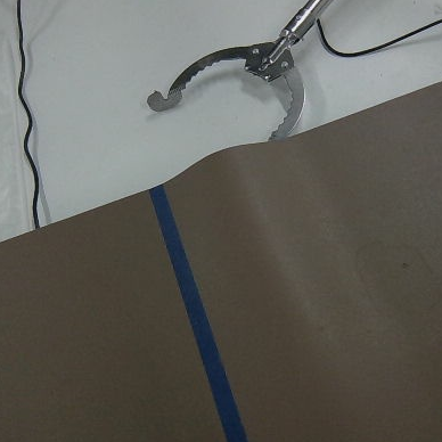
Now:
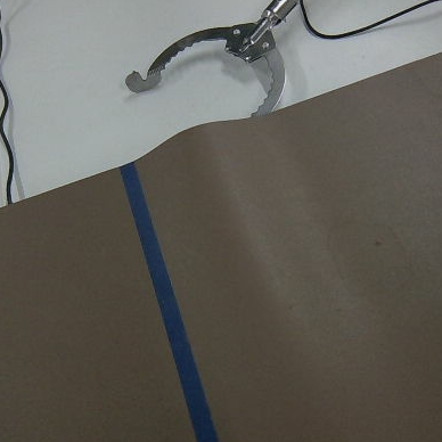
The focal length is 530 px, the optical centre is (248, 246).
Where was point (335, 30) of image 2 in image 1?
[352, 48]
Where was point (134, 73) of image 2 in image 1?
[156, 93]
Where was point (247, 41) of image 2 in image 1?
[266, 60]
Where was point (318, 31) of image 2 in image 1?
[335, 49]
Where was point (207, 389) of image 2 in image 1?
[242, 409]
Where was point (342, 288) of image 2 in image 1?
[371, 309]
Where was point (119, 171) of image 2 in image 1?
[148, 194]
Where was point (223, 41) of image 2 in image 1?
[243, 60]
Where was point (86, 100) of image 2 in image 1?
[108, 120]
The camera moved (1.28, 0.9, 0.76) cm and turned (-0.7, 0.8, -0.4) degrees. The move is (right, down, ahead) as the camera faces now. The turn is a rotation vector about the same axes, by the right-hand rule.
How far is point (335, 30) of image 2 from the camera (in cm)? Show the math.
In image 1: (352, 48)
Lens distortion: small
With the camera's turn undone = (352, 48) rotated by (0.7, -0.8, 0.4) degrees = (346, 42)
Shift in y = 42 - 30 = 12 px
Pixels from centre = 42 - 246 = -204 px
Depth = (focal length · move down - pixels from centre · move ahead) / shift = (530 · 0.9 - (-204) · 0.76) / 12 = (477 - (-155.04)) / 12 = 632.04 / 12 = 52.7 cm
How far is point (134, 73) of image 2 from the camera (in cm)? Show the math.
In image 1: (156, 93)
Lens distortion: small
With the camera's turn undone = (156, 93) rotated by (0.7, -0.8, 0.4) degrees = (149, 85)
Shift in x = 149 - 134 = 15 px
Pixels from centre = 149 - 248 = -99 px
Depth = (focal length · move right - pixels from centre · move ahead) / shift = (530 · 1.28 - (-99) · 0.76) / 15 = (678.4 - (-75.24)) / 15 = 753.64 / 15 = 50.2 cm
